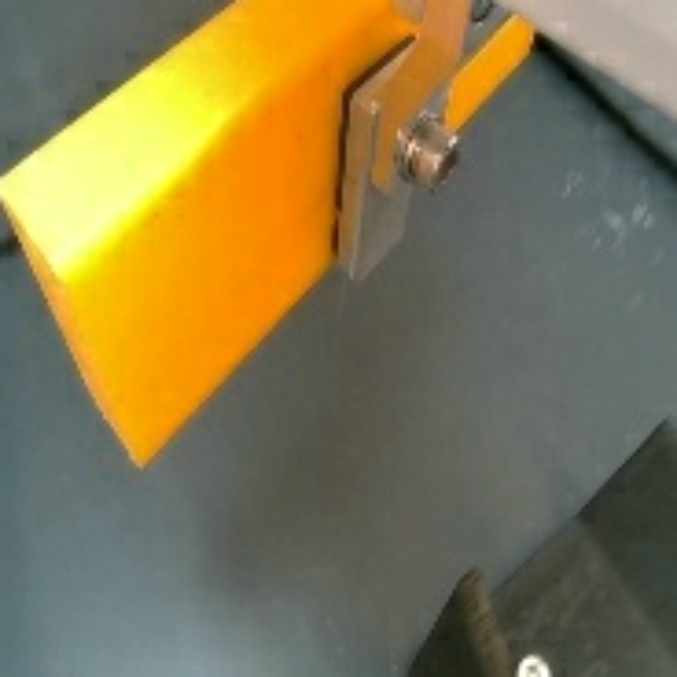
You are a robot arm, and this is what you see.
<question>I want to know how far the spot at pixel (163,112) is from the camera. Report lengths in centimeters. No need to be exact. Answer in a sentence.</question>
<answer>Along the camera's viewing axis, the spot at pixel (163,112) is 10 centimeters out.</answer>
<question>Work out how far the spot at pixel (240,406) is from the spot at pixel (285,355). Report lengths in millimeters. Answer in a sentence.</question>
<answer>The distance separating the spot at pixel (240,406) and the spot at pixel (285,355) is roughly 26 millimeters.</answer>
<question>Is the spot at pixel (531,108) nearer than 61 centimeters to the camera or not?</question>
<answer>yes</answer>
